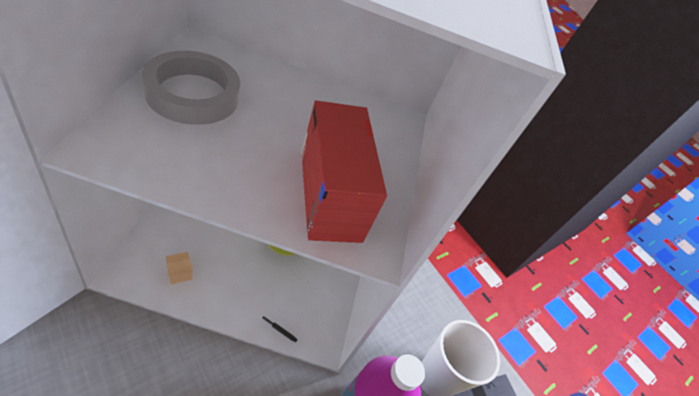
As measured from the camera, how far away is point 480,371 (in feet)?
1.839

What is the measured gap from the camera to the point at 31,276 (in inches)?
18.45

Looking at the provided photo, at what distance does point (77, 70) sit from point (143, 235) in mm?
295

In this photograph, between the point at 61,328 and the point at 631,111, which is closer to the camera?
the point at 61,328

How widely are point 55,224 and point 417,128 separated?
0.436 m

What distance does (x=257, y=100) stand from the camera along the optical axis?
51.9cm

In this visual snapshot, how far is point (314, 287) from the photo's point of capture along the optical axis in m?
0.647

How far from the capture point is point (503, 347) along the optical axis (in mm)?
1544

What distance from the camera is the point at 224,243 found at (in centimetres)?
65.4

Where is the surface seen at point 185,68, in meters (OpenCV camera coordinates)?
(-0.195, -0.154, 0.506)

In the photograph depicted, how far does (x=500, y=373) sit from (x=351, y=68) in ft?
1.635

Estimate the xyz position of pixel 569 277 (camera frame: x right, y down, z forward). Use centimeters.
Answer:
(95.7, 34.7, 185.8)

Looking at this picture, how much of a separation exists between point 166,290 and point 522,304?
4.860 ft

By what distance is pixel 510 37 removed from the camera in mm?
240

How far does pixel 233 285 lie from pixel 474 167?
1.404 ft

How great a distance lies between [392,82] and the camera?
57.3cm

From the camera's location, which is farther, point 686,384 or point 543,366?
point 686,384

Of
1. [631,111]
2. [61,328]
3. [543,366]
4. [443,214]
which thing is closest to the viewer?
[443,214]

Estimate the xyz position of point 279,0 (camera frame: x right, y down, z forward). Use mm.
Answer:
(-86, -244, 526)

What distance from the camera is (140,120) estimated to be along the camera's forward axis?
0.447 metres

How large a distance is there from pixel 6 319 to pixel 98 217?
5.65 inches

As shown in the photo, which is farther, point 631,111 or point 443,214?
point 631,111

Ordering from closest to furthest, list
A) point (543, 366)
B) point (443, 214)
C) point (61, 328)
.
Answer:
point (443, 214), point (61, 328), point (543, 366)
